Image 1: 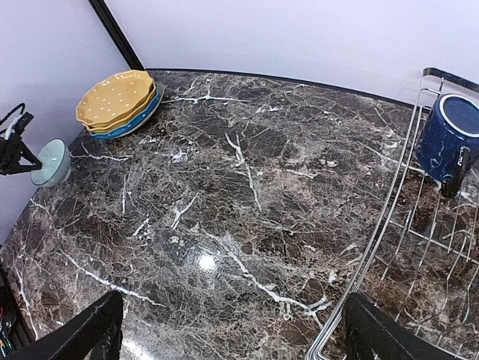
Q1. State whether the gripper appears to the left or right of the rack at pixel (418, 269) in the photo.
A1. Left.

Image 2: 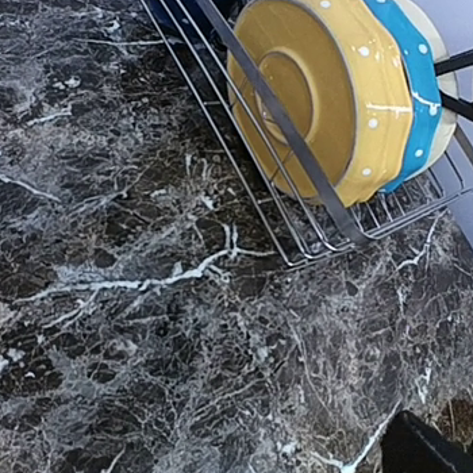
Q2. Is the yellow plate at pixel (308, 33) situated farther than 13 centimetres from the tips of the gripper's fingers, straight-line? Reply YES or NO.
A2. YES.

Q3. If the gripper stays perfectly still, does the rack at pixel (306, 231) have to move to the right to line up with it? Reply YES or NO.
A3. NO.

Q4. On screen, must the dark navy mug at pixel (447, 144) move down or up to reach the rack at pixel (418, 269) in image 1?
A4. Down.

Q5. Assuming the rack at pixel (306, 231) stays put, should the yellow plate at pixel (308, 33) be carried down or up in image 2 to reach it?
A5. Down.

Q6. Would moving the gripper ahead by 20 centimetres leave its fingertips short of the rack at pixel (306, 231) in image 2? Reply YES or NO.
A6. YES.

